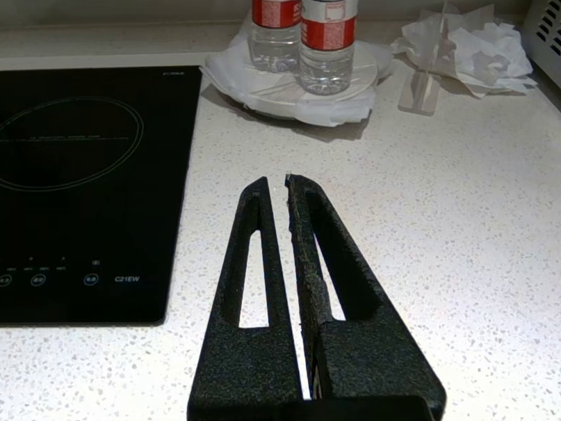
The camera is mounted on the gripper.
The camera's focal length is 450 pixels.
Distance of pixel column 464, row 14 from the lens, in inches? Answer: Roughly 27.3 inches from the viewpoint.
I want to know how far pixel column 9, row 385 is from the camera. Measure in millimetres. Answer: 313 millimetres from the camera.
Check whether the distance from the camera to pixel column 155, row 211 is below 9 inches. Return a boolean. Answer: false
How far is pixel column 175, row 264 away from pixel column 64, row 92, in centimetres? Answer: Just about 34.9 centimetres.
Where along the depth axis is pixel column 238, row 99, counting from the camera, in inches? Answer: 21.3 inches.
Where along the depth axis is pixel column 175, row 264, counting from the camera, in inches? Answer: Its depth is about 15.6 inches.
